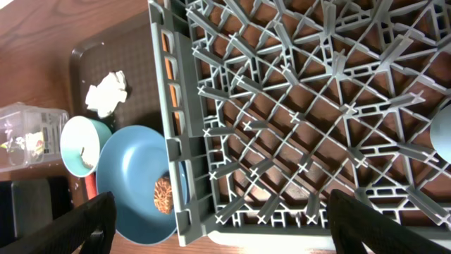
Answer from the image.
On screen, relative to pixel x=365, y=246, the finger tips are higher.
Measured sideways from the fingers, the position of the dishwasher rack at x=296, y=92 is 10.1 cm right.
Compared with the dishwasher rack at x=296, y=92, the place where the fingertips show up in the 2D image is lower.
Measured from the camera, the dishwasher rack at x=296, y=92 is 32.2 cm away.
